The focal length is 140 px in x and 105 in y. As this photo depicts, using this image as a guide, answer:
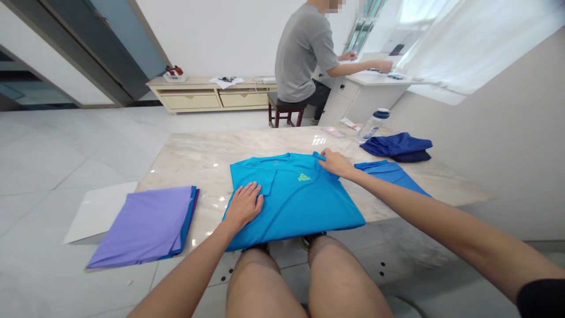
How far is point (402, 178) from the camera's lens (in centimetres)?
54.8

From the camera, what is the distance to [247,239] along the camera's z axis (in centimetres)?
38.3

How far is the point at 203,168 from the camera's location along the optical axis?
57.4 cm

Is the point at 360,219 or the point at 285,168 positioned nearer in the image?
the point at 360,219

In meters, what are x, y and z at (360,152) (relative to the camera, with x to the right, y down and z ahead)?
(0.419, -0.050, 0.720)

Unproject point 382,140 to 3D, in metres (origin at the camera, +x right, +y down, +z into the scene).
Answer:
(0.528, -0.134, 0.708)

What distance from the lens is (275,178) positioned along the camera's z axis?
0.544m

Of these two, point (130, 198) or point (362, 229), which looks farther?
point (362, 229)

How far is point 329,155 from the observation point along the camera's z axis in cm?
46.2

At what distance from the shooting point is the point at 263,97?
168.6cm

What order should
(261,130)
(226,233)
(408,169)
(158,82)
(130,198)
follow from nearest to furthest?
(226,233) < (130,198) < (408,169) < (261,130) < (158,82)

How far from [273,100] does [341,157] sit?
1.096m

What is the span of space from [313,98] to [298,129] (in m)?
0.563

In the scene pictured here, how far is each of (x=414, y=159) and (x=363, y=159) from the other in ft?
0.802

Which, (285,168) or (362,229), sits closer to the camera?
(285,168)

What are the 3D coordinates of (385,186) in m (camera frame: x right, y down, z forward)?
(0.241, 0.082, 0.313)

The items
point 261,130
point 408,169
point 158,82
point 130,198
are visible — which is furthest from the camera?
point 158,82

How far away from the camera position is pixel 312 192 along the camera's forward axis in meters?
0.495

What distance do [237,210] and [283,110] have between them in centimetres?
132.9

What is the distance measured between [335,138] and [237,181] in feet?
1.998

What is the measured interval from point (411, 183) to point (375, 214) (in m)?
0.243

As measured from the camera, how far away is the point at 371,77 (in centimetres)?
89.1

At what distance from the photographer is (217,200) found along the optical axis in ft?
1.539
